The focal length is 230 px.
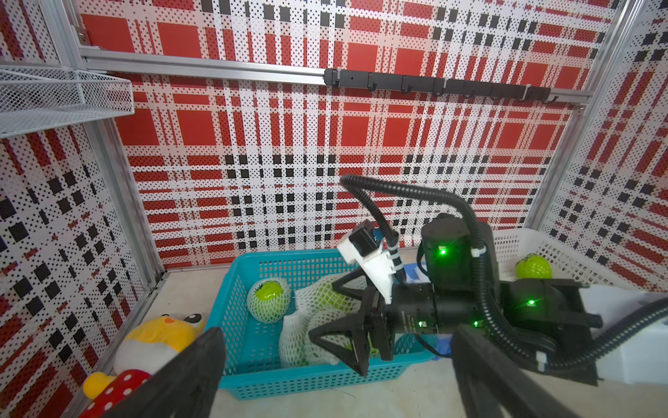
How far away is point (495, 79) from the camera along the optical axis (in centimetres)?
60.5

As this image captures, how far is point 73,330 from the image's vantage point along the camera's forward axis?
0.405 meters

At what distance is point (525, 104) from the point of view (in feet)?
2.152

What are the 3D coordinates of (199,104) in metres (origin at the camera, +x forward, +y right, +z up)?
(0.492, -0.290, 0.200)

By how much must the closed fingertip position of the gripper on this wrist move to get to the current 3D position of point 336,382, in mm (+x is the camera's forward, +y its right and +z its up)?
(288, -3, -218)

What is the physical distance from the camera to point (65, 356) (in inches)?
15.39

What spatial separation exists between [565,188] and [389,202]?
56.8 cm

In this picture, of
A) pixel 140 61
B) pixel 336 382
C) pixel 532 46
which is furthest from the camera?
pixel 532 46

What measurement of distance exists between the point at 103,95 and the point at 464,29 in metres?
0.721

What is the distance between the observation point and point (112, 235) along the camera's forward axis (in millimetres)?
502

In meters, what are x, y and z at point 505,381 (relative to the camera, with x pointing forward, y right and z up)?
(0.067, 0.048, -0.047)

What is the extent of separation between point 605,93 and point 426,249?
83.4cm

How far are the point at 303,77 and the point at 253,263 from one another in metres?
0.388

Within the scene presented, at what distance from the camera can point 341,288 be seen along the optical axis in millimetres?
380

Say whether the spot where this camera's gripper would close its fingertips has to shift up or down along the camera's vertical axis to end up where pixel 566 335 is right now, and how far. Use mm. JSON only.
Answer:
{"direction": "down", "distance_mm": 50}

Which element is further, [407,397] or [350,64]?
[350,64]

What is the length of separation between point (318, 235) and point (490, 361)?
2.139ft

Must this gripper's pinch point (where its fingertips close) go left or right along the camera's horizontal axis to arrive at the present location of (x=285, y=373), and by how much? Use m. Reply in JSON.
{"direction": "left", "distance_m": 0.070}

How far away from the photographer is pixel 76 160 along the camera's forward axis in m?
0.422

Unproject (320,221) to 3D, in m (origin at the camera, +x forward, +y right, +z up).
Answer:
(0.698, -0.050, -0.042)

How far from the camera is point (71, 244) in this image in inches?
16.08

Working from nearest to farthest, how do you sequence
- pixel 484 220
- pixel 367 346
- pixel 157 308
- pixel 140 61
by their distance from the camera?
pixel 367 346
pixel 140 61
pixel 157 308
pixel 484 220

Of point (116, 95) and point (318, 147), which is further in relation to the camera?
point (318, 147)

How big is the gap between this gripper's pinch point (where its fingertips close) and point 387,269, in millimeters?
187

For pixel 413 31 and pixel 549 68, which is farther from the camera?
pixel 549 68

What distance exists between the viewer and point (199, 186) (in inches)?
22.42

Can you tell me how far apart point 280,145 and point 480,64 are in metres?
0.526
